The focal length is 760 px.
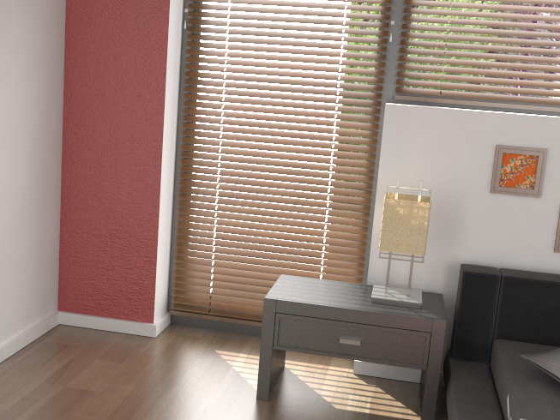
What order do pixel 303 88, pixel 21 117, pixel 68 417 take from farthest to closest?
pixel 303 88
pixel 21 117
pixel 68 417

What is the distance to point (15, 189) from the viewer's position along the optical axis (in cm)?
321

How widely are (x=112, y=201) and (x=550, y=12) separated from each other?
7.01 feet

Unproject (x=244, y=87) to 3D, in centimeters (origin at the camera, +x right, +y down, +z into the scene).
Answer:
(-17, -57, 358)

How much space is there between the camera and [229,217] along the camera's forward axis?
145 inches

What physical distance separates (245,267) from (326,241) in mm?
421

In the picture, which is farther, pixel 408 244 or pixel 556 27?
pixel 556 27

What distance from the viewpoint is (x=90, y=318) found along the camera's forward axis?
12.1 ft

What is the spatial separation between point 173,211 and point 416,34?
143 cm

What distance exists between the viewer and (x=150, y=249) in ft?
11.8

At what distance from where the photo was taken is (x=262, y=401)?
3029 mm

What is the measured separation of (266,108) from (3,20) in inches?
48.3

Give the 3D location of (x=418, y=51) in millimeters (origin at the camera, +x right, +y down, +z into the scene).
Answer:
(617, -708, 3433)

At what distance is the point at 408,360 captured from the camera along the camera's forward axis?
2921mm

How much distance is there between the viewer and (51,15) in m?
3.36

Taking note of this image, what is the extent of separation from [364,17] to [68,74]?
1.39 meters

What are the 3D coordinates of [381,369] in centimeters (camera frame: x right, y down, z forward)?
(45, 71, 338)

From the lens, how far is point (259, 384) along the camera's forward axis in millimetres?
3033

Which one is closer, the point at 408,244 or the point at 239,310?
the point at 408,244

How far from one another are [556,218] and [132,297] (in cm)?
196

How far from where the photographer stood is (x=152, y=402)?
9.62 ft

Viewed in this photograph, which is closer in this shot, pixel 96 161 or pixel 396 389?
pixel 396 389

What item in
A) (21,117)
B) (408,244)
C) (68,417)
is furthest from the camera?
(21,117)
